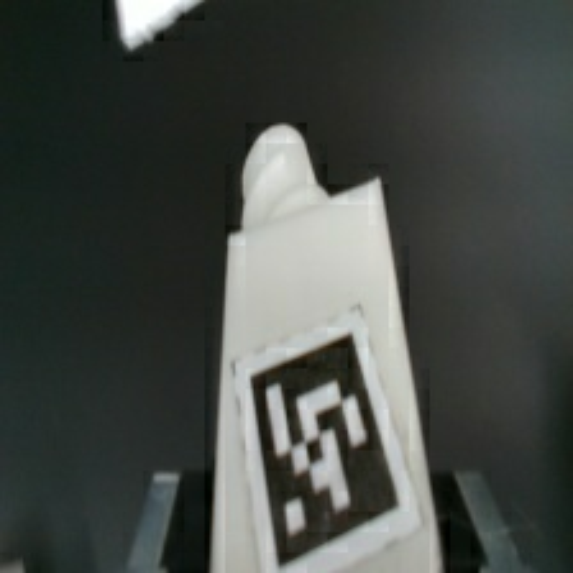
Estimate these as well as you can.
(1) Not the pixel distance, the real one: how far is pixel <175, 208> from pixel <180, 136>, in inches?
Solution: 0.9 in
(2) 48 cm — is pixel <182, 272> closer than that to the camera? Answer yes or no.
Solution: yes
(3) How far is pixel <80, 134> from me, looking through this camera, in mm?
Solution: 217 mm
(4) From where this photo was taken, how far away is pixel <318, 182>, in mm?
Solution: 204 mm
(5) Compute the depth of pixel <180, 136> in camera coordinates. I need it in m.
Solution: 0.213 m
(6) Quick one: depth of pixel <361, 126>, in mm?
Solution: 206 mm
